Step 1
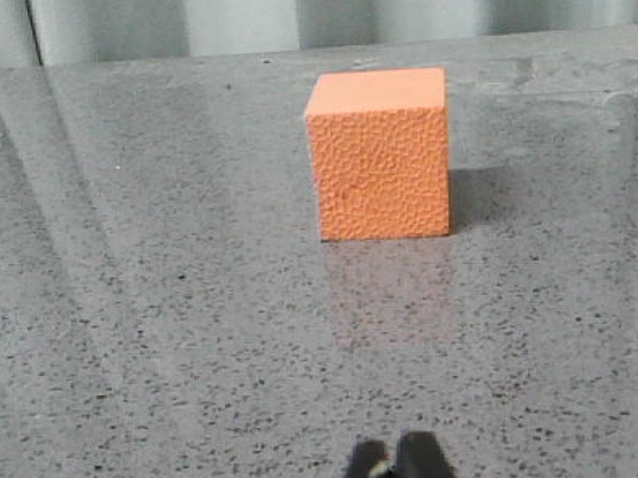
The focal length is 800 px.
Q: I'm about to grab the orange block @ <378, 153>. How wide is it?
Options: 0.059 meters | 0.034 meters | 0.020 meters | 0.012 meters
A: 0.059 meters
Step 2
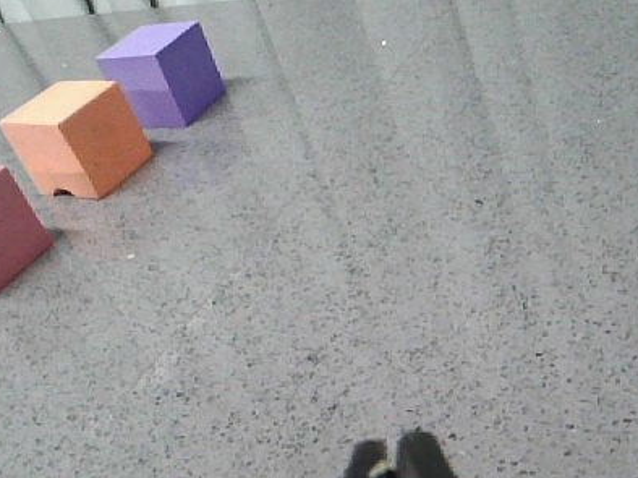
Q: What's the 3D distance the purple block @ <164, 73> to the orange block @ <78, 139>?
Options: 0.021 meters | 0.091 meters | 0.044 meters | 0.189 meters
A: 0.091 meters
